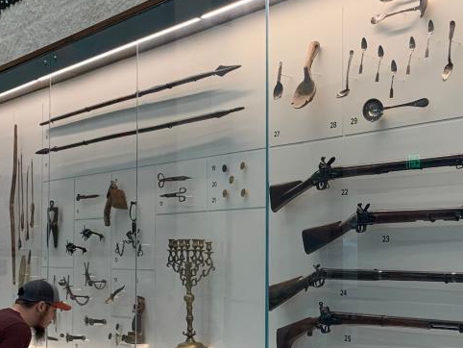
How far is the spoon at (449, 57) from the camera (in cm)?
283.0
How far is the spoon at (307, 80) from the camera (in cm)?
338.1
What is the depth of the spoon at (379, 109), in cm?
311.9
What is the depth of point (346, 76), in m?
3.215
